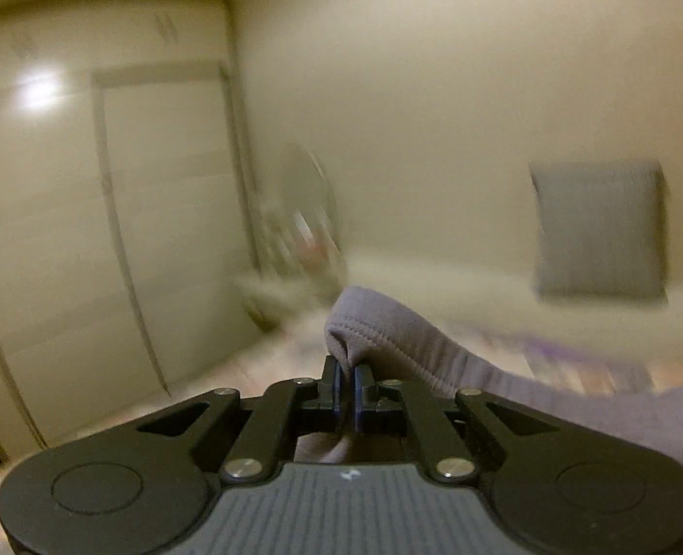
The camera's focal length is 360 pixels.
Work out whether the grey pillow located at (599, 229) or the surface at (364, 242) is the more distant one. The surface at (364, 242)
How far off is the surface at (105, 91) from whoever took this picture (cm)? Roughly 141.3 cm
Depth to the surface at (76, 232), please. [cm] Roughly 142.1 cm
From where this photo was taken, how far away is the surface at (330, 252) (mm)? Roughly 1700 mm
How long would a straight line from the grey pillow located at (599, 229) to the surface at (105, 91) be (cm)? Roughly 222.4 cm
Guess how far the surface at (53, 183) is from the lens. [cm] Roughly 130.4 cm
